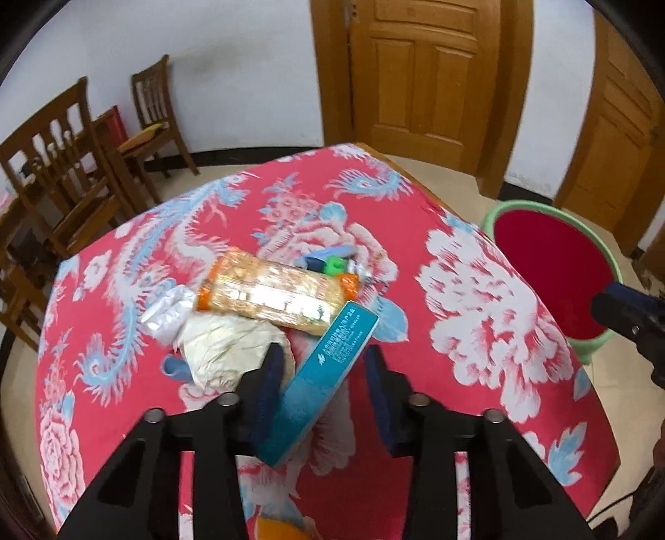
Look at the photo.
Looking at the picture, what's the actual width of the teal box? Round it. It measures about 2 cm.
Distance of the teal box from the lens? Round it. 10 cm.
